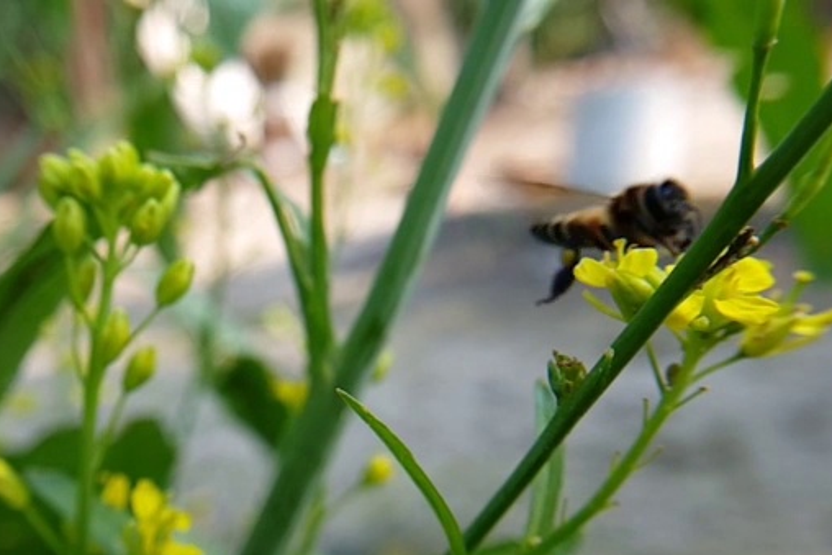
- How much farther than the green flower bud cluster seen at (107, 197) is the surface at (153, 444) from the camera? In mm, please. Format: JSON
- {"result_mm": 46}
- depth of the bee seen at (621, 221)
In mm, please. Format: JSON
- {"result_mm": 174}
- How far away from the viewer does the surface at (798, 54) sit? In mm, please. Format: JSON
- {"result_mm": 250}
